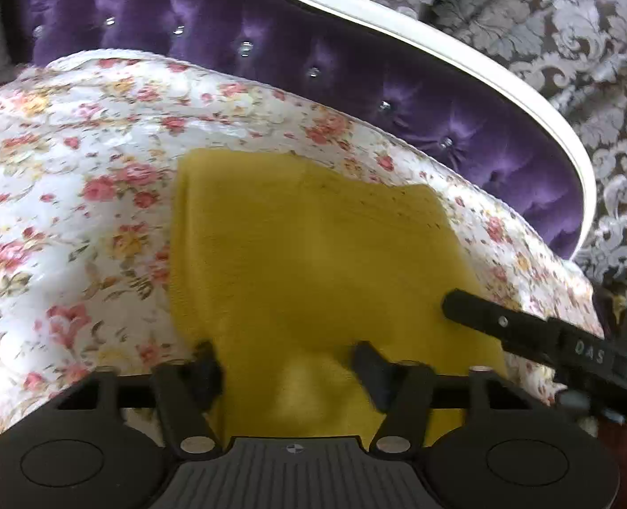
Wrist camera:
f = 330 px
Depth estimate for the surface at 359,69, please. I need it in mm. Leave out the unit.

370

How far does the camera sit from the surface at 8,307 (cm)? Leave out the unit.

11.1

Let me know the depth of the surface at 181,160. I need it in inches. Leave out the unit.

8.9

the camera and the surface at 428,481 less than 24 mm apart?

No.

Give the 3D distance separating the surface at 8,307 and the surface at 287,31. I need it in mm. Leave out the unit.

405

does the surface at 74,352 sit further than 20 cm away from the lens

No.

